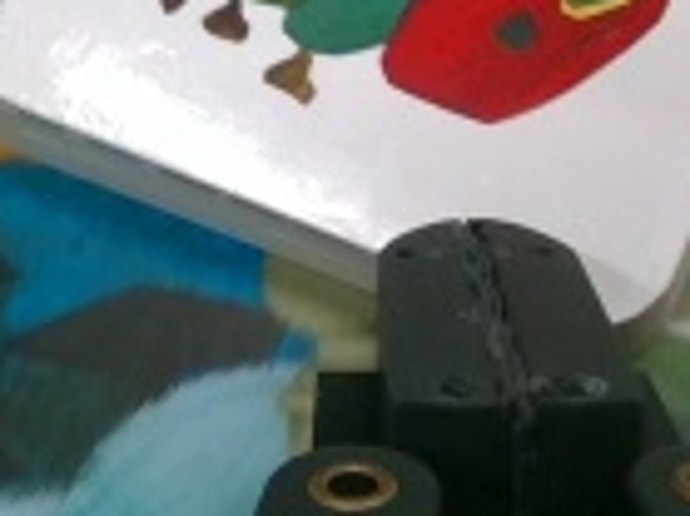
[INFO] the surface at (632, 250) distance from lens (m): 0.10
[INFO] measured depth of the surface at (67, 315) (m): 0.12
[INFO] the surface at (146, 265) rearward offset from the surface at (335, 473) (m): 0.06
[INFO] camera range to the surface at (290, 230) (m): 0.12
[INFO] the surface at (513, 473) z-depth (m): 0.07
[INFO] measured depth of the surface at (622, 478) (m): 0.07
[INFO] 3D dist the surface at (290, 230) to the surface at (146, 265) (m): 0.02
